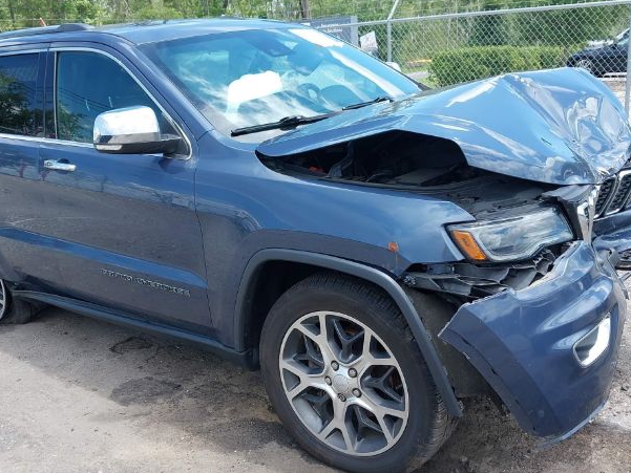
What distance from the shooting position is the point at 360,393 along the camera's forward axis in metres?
2.99

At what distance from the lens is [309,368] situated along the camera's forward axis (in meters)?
3.16

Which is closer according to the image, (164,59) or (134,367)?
(164,59)

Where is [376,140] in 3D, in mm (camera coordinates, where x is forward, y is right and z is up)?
(3153, 262, 417)

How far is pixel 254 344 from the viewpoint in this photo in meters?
3.40

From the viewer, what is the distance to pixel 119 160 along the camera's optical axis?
12.0ft

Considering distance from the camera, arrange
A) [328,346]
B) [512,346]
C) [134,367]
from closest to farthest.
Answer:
1. [512,346]
2. [328,346]
3. [134,367]

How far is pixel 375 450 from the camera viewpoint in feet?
9.87

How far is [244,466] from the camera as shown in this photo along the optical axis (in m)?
3.22

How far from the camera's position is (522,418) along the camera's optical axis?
8.57 feet

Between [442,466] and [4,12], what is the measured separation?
1329 inches

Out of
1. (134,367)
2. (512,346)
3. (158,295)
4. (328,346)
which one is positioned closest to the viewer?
(512,346)

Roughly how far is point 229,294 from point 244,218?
1.25 feet

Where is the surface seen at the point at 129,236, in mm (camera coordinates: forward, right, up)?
(3680, -946, 0)

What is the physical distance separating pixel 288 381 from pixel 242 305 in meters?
0.39

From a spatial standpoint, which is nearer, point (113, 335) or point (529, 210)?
point (529, 210)

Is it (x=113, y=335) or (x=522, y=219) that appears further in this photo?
(x=113, y=335)

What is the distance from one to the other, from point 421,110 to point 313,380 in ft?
4.03

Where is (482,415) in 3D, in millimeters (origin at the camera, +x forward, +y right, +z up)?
(3513, 801, -863)

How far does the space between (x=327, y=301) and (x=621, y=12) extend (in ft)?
50.6

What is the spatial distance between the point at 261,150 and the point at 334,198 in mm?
483

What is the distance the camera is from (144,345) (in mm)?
4634

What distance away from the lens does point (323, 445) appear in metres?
3.14
